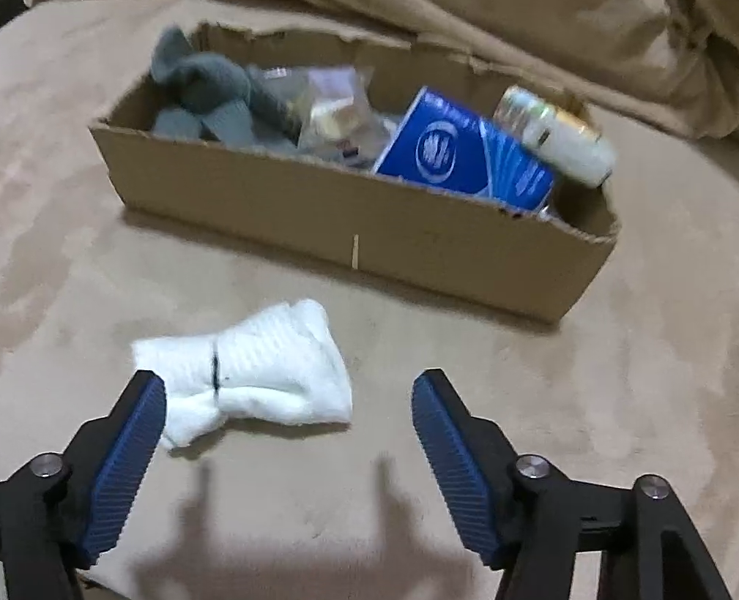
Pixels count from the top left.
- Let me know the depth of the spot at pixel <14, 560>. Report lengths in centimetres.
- About 4.5 cm.
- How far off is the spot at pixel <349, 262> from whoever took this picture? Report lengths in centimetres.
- About 22.0 cm.
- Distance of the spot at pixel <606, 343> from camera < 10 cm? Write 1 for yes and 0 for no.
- 0
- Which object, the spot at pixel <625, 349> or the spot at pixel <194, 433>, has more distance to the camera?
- The spot at pixel <625, 349>.
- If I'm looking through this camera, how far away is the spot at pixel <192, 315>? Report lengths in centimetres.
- About 20.8 cm.
